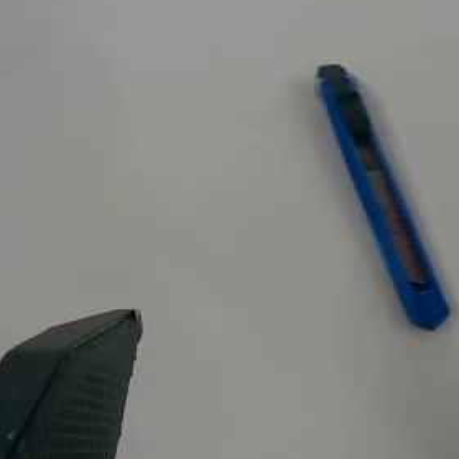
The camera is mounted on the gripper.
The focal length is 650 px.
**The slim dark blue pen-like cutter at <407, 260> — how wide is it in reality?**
About 0.013 m.

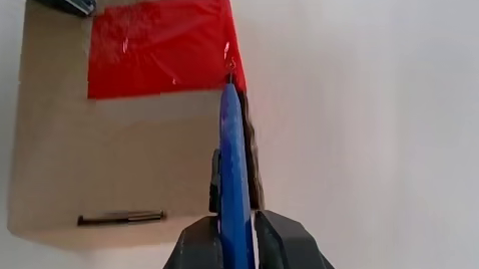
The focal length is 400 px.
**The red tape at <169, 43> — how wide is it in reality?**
About 0.058 m.

